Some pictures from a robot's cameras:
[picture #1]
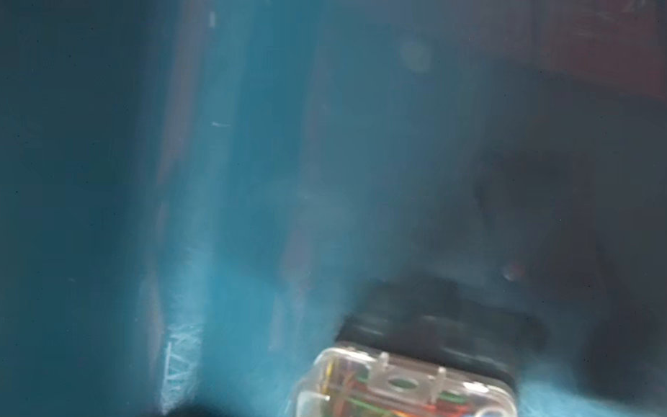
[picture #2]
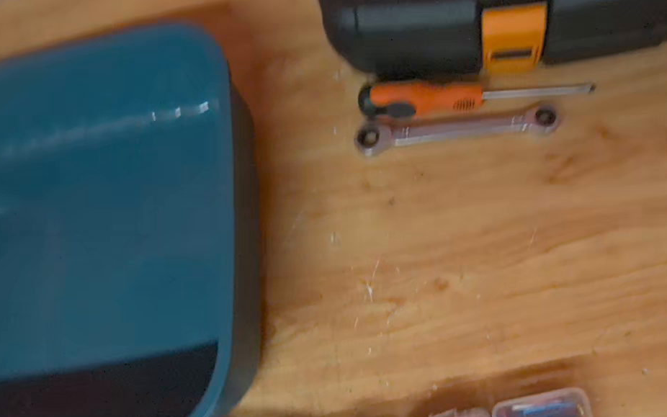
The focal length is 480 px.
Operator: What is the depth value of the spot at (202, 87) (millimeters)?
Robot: 376
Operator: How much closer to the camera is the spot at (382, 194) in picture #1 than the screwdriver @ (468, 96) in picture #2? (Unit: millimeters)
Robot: 193
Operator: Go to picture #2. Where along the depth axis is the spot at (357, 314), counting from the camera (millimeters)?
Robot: 315
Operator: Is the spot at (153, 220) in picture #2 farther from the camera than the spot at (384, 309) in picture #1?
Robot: Yes.
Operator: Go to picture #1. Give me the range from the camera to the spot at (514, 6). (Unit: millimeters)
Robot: 108
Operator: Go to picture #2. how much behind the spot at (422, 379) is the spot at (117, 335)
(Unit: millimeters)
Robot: 72
